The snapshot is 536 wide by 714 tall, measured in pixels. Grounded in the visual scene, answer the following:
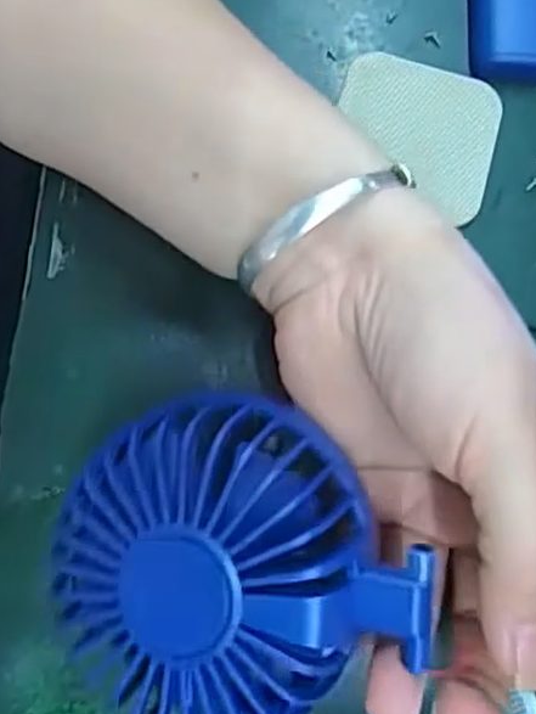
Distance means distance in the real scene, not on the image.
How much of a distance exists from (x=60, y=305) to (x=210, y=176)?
0.297 feet

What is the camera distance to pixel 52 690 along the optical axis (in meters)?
0.275

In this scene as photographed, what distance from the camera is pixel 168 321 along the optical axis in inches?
11.39

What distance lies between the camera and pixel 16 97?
9.91 inches

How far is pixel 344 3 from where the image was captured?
0.309m

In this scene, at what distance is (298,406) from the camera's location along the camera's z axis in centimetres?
23.8

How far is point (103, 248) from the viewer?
11.53 inches

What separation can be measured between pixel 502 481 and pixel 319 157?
0.104 metres

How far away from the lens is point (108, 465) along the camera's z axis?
22.7cm

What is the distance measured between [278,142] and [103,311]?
3.96 inches

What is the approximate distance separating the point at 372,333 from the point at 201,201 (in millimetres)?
69

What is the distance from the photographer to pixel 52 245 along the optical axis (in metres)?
0.293

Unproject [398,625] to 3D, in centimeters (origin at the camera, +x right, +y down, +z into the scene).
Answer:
(3.4, 6.6, 21.9)

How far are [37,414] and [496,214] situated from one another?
0.187m

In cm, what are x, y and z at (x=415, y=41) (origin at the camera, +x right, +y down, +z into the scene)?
(6.3, -13.4, 30.8)

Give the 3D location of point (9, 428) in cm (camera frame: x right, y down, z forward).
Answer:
(-9.0, 2.2, 28.8)

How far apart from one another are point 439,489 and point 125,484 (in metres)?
0.094

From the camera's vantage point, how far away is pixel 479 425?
19.6 centimetres
